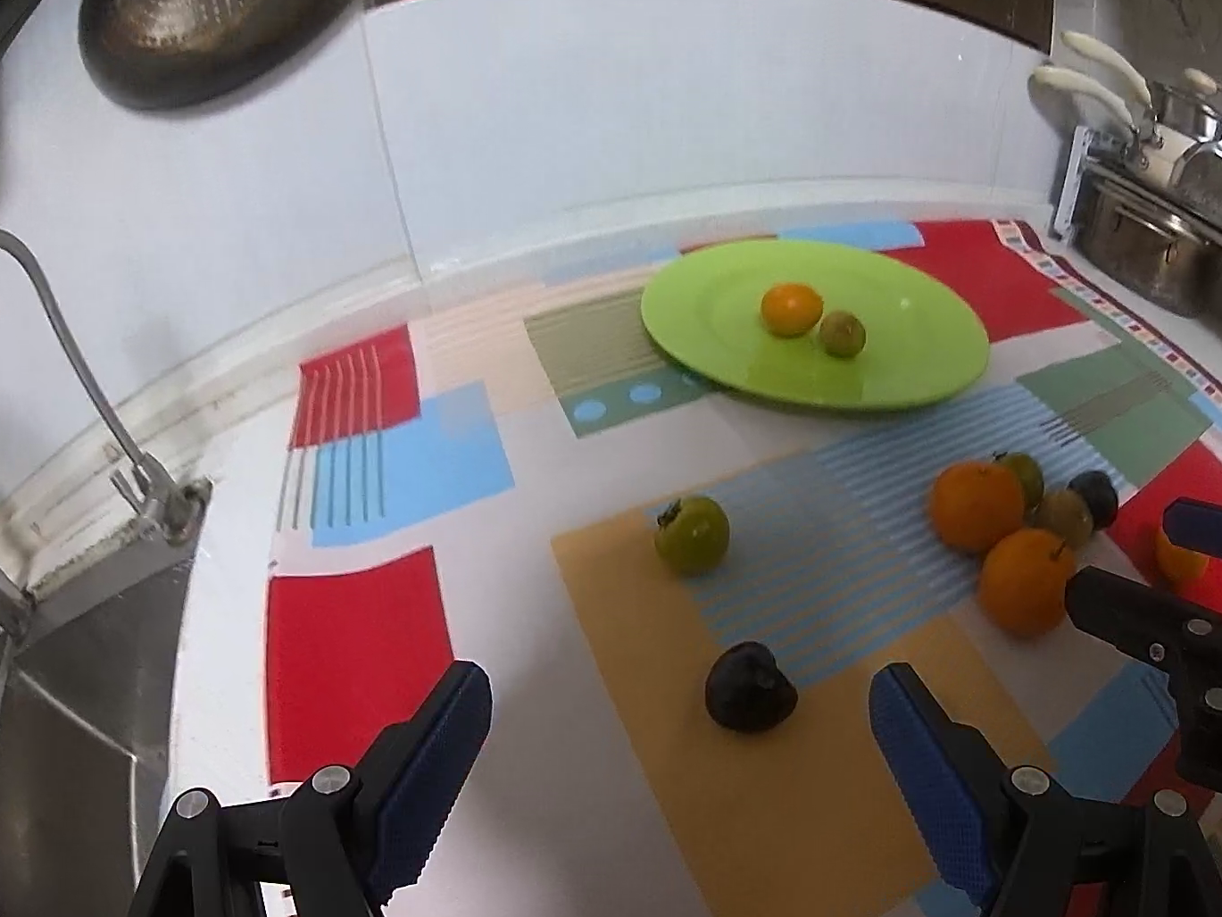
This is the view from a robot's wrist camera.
Relative to the lime green plate @ <918, 370>, the green fruit @ <691, 532> is on the left in the image.
Along the camera's depth axis, the dark plum relative to the lime green plate @ <918, 370> is closer.
the brownish-green fruit @ <841, 332> is the destination; in depth from the camera, the dark plum goes farther
For it to be horizontally centred in the picture, the brownish-green fruit @ <841, 332> would have to travel to the left.
Relative to the green fruit @ <691, 532>, the dark plum @ <749, 699> is, in the camera's directions, 0.02 metres to the right, 0.05 metres down and 0.04 metres back.
The way the brownish-green fruit @ <841, 332> must go, vertically in the frame, to land at the green fruit @ <691, 532> is down.
